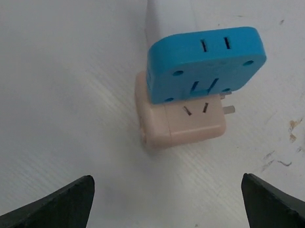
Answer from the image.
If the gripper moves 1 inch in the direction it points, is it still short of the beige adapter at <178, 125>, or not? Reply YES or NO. YES
